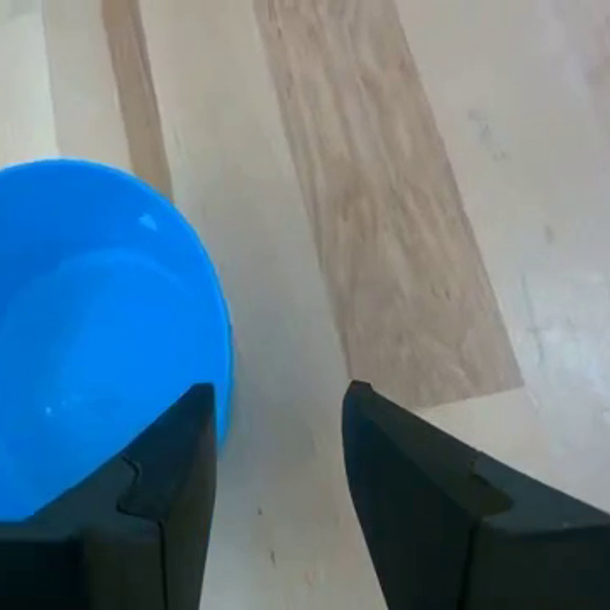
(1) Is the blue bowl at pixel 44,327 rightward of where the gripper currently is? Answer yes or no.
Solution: No.
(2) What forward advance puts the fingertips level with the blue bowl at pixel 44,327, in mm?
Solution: Approximately 75 mm.
